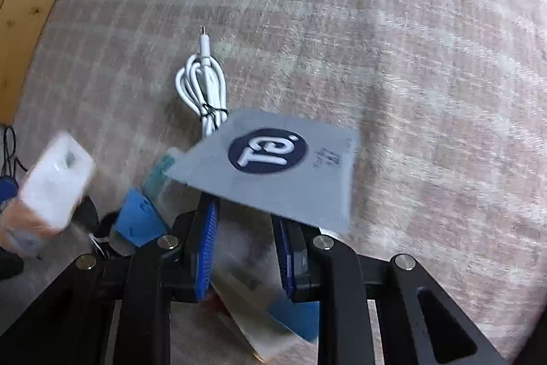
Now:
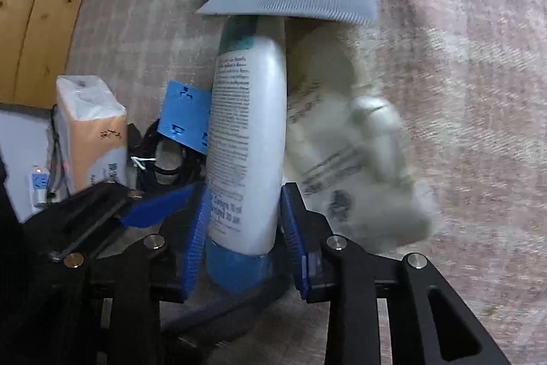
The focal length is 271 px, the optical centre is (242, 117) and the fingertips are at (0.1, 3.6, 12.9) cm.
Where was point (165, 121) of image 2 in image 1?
[124, 219]
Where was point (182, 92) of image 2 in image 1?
[142, 205]
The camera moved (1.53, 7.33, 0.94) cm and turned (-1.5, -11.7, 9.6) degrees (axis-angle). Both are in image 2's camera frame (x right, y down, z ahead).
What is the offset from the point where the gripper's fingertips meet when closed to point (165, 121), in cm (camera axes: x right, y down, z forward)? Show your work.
In image 1: (124, 219)
Lens distortion: too large to triangulate
Depth by eye: about 16.5 cm
Right of the camera = (x - centre x) * depth / focal length = (165 - 242) * 16.5 / 271 = -4.7 cm
Down from the camera = (y - centre y) * depth / focal length = (121 - 117) * 16.5 / 271 = 0.2 cm
Offset = (right, down, depth) - fingertips = (-4.7, 0.2, 16.5) - (0.1, 3.6, 12.9) = (-4.8, -3.4, 3.6) cm
Would closing now pinch that exact spot? no
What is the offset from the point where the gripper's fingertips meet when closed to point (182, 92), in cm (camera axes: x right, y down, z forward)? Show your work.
In image 1: (142, 205)
Lens distortion: significant, but it mostly cancels in the depth
Corrected for the turn = (142, 205) rotated by (1.5, 11.7, -9.6) degrees = (216, 203)
Disparity in y = 203 - 92 = 111 px
Pixels from centre = 203 - 117 = 86 px
Depth = (focal length * move down - pixels from centre * move ahead) / disparity = (271 * 7.33 - 86 * 0.94) / 111 = (1986.43 - 80.84) / 111 = 1905.59 / 111 = 17.2 cm
Right of the camera = (x - centre x) * depth / focal length = (182 - 242) * 17.2 / 271 = -3.8 cm
Down from the camera = (y - centre y) * depth / focal length = (92 - 117) * 17.2 / 271 = -1.6 cm
Offset = (right, down, depth) - fingertips = (-3.8, -1.6, 17.2) - (0.1, 3.6, 12.9) = (-3.9, -5.2, 4.3) cm
Would closing now pinch that exact spot? no
